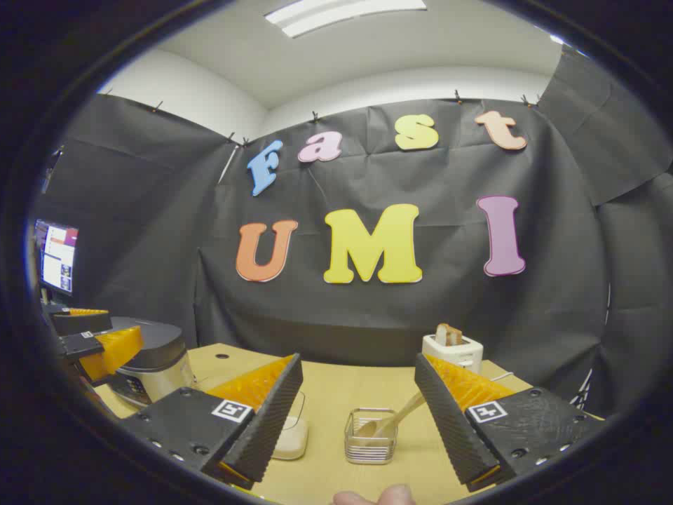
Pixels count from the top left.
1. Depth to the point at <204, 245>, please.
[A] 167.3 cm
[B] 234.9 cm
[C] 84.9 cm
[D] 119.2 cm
D
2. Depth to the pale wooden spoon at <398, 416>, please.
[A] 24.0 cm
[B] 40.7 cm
A
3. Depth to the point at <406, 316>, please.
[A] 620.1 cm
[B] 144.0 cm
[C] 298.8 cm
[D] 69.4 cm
D
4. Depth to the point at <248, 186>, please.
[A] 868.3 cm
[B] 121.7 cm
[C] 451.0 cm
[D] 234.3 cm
B
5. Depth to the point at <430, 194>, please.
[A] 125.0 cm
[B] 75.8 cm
B
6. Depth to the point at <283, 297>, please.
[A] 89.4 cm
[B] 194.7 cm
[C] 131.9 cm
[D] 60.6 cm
A
